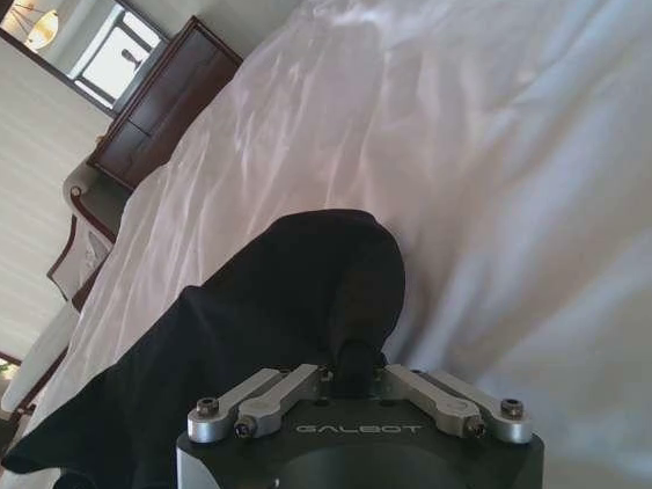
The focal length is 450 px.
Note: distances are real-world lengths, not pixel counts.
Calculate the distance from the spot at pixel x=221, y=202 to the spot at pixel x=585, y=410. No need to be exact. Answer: In the real scene, the spot at pixel x=221, y=202 and the spot at pixel x=585, y=410 are separated by 560 mm, point to point.
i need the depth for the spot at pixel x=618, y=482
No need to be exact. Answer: Relative to the camera, the spot at pixel x=618, y=482 sits at a depth of 152 mm.
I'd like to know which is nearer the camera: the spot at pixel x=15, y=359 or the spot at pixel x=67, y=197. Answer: Of the spot at pixel x=67, y=197 and the spot at pixel x=15, y=359, the one nearer the lens is the spot at pixel x=67, y=197.
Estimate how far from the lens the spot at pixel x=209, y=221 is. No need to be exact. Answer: The spot at pixel x=209, y=221 has a depth from the camera of 638 mm.
